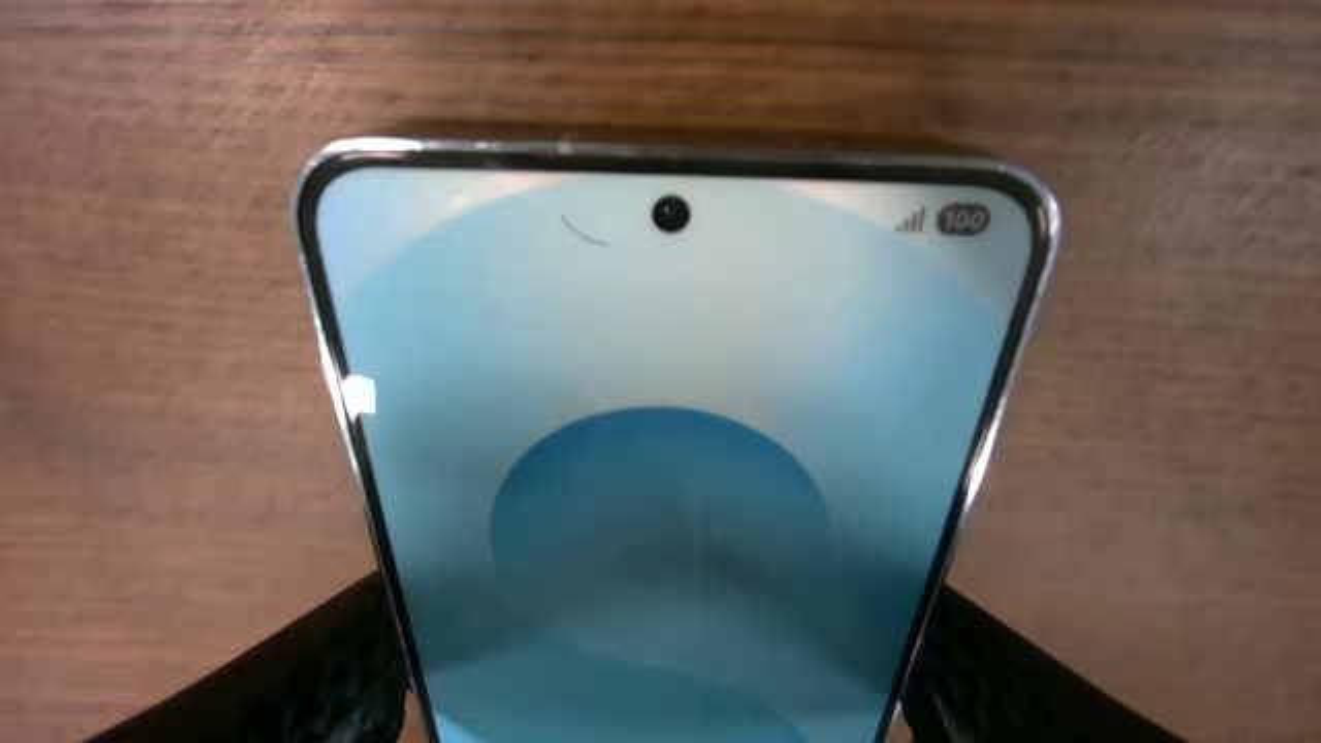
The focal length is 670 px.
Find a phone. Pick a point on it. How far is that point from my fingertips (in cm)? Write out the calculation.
Where the fingertips would meet: pixel (655, 610), depth ≈ 9.5 cm
Phone: pixel (671, 347), depth ≈ 6.9 cm
Ahead = object depth - fingertip depth = 6.9 - 9.5 = -2.6 cm
Right of the fingertips ≈ 0.2 cm
Down from the fingertips ≈ -3.6 cm
Total distance = sqrt(ahead^2 + right^2 + down^2) = sqrt((-2.6)^2 + 0.2^2 + (-3.6)^2) = 4.4 cm
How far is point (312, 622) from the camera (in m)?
0.075
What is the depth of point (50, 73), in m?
0.067
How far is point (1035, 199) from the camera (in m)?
0.063
